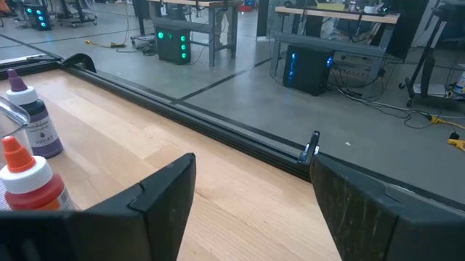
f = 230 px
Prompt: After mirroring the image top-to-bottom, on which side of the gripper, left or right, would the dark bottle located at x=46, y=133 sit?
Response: Left

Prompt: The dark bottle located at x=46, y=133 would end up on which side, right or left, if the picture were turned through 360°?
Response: Left

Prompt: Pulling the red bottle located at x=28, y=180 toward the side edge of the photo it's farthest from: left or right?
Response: Right

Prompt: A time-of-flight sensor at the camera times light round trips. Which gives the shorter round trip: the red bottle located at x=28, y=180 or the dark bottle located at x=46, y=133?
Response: The red bottle

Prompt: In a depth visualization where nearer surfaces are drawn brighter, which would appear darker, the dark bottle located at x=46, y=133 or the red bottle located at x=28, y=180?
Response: The dark bottle

